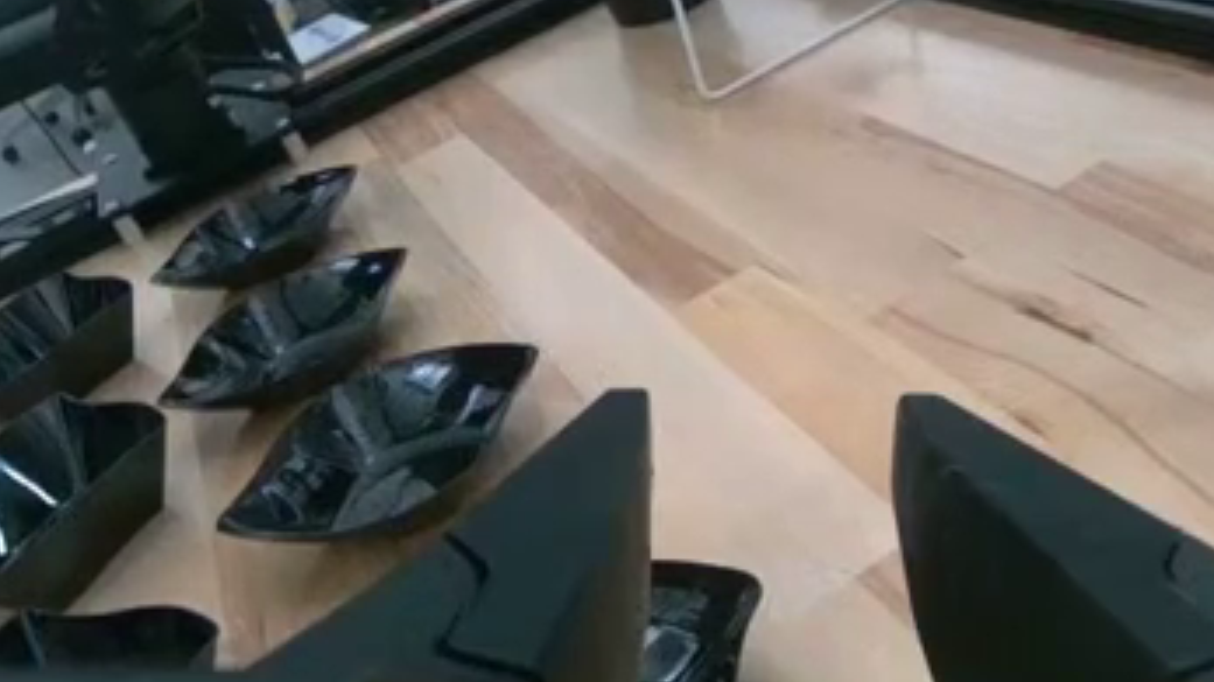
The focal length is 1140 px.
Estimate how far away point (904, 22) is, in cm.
56.7
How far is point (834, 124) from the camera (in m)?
0.498
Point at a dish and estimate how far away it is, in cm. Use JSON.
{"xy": [379, 445], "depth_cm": 36.7}
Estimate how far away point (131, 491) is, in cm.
38.8
